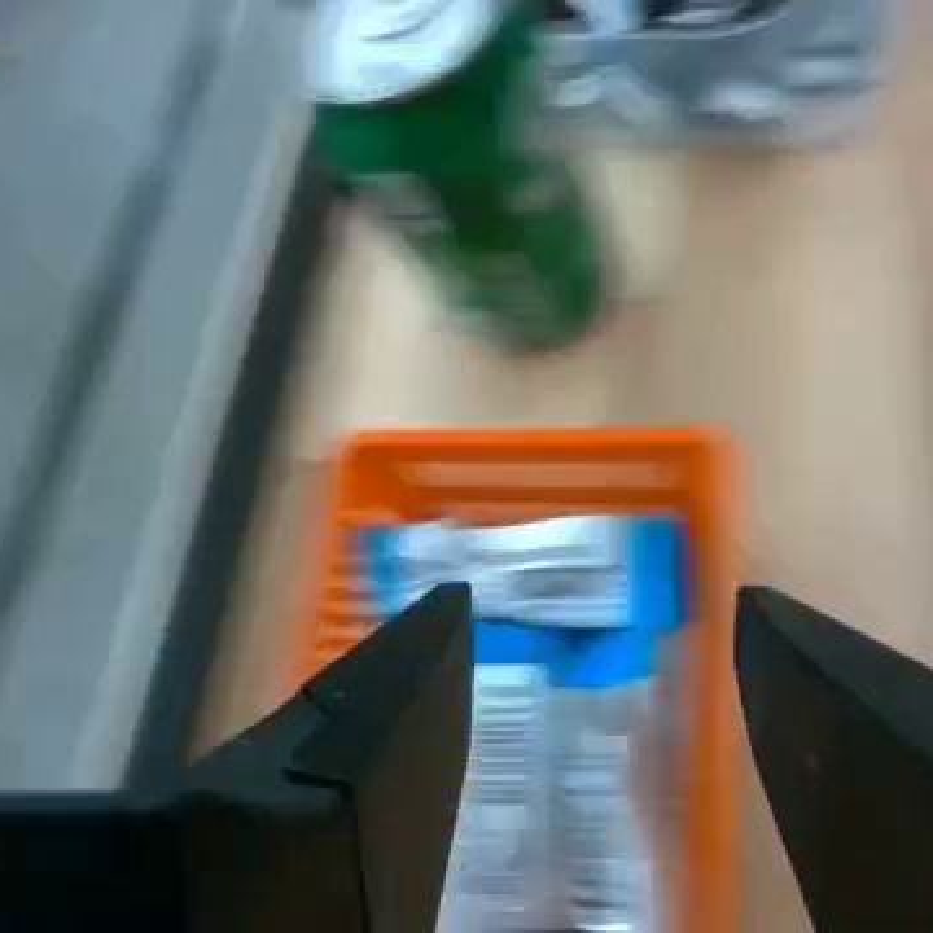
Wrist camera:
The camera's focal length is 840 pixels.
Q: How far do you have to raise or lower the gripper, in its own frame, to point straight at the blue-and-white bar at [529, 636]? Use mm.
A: down: 66 millimeters
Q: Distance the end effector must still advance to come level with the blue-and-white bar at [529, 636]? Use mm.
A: 107 millimeters
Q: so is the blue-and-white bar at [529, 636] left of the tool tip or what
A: yes
